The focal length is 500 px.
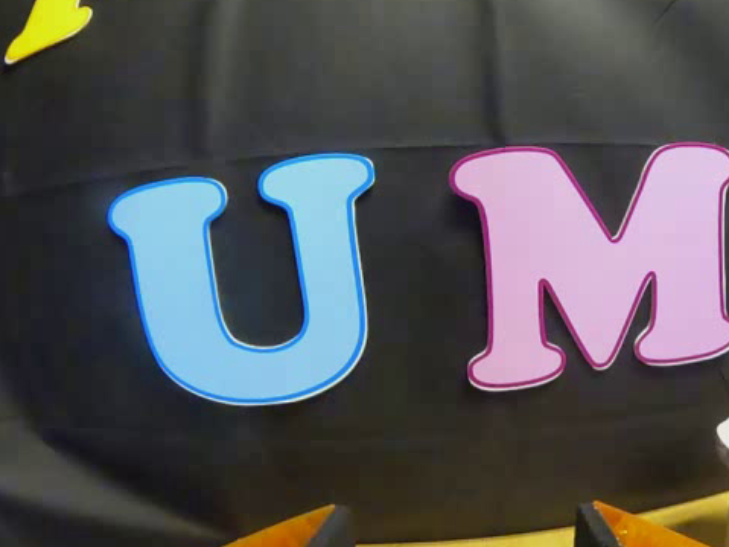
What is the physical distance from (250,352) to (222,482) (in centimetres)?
22.0

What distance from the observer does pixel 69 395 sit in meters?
0.56

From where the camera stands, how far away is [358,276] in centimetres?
50.7

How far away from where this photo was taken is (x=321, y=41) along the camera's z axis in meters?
0.48

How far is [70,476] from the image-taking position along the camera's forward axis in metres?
0.55

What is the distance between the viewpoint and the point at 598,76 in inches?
17.65

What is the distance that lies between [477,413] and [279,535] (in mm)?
441

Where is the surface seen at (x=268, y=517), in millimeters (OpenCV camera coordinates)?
(-144, 367, 576)

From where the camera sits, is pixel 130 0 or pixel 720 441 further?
pixel 130 0

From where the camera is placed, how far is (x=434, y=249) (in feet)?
1.63

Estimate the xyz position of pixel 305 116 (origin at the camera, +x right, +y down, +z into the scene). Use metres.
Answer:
(-0.068, -0.188, 0.494)

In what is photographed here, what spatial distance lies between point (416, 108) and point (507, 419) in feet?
1.33

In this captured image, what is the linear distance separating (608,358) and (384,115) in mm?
391

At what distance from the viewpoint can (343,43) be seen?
0.48 metres

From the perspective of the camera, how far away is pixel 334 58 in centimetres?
48.4

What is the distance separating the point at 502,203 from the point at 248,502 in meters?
0.53

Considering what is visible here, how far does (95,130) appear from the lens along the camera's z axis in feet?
1.73

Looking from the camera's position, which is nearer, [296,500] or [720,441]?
[720,441]

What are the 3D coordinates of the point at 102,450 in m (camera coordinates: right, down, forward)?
(-0.371, 0.263, 0.560)

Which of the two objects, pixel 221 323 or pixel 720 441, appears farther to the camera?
pixel 221 323

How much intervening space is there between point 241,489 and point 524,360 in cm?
40.8
